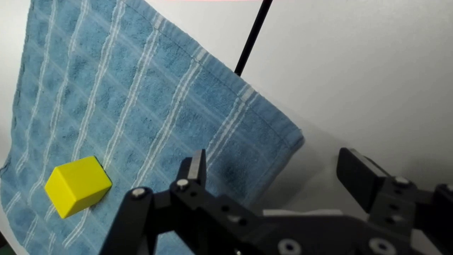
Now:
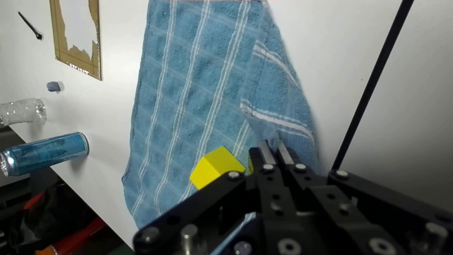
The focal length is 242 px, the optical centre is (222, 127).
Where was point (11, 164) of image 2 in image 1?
out of view
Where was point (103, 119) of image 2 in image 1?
out of view
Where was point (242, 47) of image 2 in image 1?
[114, 55]
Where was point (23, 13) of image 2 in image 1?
out of view
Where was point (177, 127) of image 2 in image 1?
[54, 126]
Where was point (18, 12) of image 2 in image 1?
out of view
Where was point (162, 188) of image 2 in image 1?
[36, 189]
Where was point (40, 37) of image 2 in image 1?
out of view
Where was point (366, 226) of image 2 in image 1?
on the gripper
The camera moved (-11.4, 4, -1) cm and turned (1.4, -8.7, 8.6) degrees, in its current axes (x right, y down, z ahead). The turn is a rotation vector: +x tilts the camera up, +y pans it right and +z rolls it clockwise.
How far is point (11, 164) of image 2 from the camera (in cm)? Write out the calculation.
Match in image 1: out of view, so can't triangulate
Depth by eye: about 51.0 cm
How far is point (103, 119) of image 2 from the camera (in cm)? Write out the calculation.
Match in image 1: out of view, so can't triangulate
Depth by eye: about 55.2 cm
